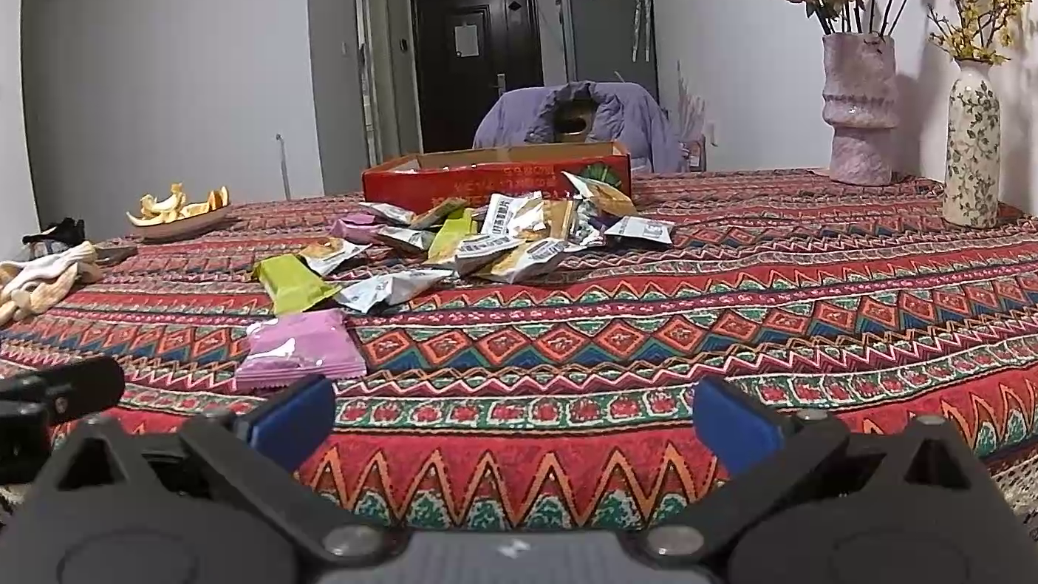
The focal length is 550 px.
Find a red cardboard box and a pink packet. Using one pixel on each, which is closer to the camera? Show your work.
Red cardboard box: pixel (417, 181), depth ≈ 65.1 cm
Pink packet: pixel (294, 348), depth ≈ 29.3 cm
Compare the depths: 29.3 < 65.1
Closer to the camera: pink packet
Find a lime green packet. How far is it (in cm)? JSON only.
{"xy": [294, 288], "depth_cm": 40.7}
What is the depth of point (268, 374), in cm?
28.0
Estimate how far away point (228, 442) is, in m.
0.075
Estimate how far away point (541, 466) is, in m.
0.208
